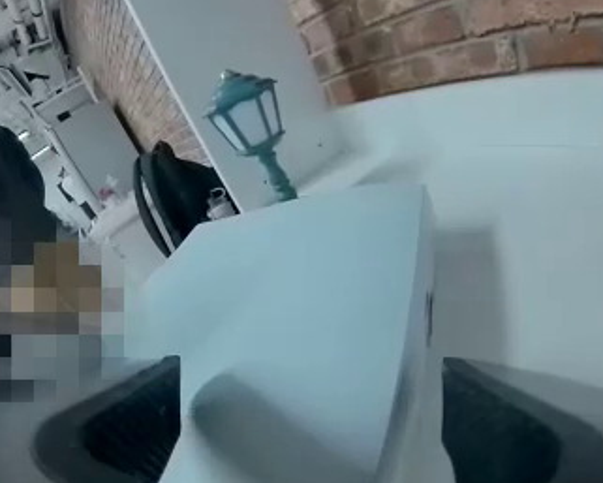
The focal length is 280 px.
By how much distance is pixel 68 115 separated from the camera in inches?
75.76

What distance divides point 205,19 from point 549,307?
0.502 m

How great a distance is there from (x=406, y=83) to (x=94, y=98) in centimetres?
344.5

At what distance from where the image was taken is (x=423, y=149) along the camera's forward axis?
1.279 ft

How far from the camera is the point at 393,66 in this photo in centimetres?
42.4

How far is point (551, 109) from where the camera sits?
0.237 metres

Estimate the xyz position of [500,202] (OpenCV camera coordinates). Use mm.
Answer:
(194, -37, 243)

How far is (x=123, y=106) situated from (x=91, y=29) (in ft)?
2.205

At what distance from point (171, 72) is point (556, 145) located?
1.595 feet

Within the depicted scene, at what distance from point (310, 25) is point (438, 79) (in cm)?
27.5

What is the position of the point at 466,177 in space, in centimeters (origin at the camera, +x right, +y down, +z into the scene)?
(19.0, -7.2, 29.5)

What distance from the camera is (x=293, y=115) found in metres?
0.459

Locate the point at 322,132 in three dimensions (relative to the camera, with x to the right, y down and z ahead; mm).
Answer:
(38, -200, 500)

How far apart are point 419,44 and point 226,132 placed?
33.9 centimetres

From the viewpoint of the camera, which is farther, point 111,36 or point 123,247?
point 111,36

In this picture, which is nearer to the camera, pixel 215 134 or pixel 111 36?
pixel 215 134

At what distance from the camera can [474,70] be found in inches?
13.26

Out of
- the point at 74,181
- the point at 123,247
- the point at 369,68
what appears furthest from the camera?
the point at 74,181

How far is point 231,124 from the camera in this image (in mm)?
267

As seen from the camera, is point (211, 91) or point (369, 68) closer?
point (211, 91)

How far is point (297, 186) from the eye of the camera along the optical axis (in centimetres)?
47.8

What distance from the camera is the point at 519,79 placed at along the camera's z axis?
0.812ft

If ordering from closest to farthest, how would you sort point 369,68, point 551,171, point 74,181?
point 551,171 < point 369,68 < point 74,181
